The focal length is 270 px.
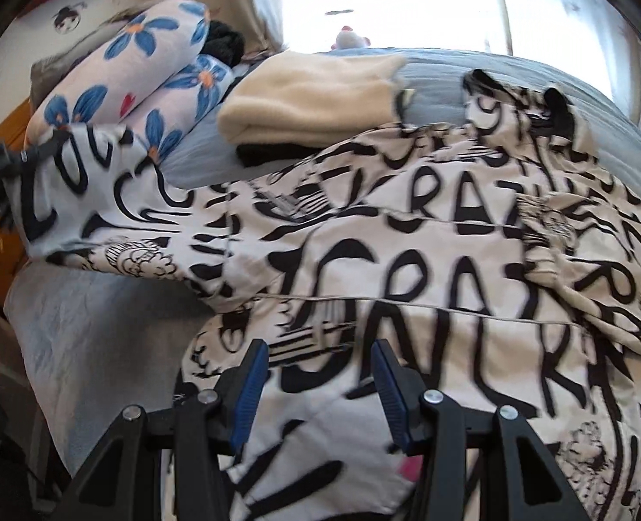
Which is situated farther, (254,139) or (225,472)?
(254,139)

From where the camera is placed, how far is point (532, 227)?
0.197 metres

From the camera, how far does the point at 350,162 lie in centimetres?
30.4

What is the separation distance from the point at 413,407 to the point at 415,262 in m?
0.158

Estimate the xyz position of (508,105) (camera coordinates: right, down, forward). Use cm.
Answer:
(29.1, -24.8, 28.4)

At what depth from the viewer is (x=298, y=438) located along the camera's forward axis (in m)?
0.139

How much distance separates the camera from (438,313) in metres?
0.169

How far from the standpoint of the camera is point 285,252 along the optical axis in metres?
0.230

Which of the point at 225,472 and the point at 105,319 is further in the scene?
the point at 105,319

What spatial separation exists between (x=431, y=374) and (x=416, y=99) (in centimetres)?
48.4

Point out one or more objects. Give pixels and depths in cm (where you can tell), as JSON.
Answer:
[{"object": "folded cream blanket", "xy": [310, 98], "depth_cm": 33.5}, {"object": "grey-blue bed", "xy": [101, 325], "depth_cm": 25.1}, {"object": "rolled floral quilt", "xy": [136, 77]}]

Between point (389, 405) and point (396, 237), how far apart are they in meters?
0.172

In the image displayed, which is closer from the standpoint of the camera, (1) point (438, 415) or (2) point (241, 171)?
(1) point (438, 415)

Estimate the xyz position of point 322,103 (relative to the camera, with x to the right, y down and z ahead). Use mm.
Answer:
(2, -221, 328)

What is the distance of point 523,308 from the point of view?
16.2cm

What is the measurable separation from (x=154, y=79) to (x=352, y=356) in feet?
2.370

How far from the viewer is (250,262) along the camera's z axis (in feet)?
0.711

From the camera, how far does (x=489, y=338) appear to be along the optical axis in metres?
0.151
